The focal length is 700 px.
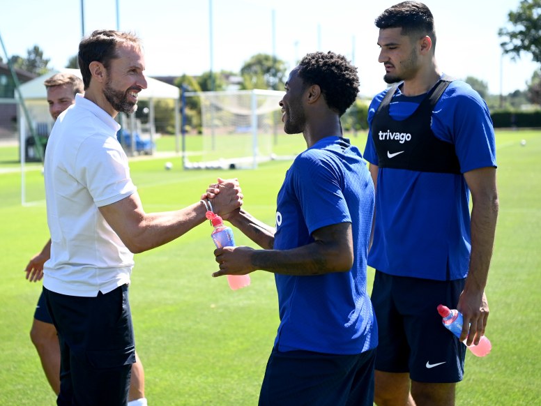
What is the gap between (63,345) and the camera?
11.9ft

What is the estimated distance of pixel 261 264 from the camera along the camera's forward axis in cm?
287

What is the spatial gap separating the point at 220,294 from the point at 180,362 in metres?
2.13

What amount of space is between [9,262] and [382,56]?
7.42 m

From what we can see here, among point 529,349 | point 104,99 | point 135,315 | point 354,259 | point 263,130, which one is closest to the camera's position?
point 354,259

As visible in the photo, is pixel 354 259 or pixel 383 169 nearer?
pixel 354 259

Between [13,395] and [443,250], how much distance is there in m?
3.33

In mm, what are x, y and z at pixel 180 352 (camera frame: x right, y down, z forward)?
(-757, 1264, 5914)

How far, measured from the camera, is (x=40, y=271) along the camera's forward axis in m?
4.89

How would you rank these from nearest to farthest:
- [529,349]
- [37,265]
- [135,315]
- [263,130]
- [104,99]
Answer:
[104,99], [37,265], [529,349], [135,315], [263,130]

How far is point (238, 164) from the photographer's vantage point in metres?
28.2

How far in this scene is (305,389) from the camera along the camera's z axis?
2.84 meters

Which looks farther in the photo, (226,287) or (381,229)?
(226,287)

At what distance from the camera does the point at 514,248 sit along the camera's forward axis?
393 inches

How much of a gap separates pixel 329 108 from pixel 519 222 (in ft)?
32.9

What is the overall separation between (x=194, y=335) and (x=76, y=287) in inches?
119

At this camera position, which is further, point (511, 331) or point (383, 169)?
point (511, 331)

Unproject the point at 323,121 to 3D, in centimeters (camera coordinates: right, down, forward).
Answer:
(23, -35, 301)

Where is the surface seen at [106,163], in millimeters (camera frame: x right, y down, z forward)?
(-761, -183, 3241)

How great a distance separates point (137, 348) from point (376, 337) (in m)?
3.42

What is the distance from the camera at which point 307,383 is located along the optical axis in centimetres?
283

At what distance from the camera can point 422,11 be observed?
145 inches

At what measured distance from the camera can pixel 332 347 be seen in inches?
112
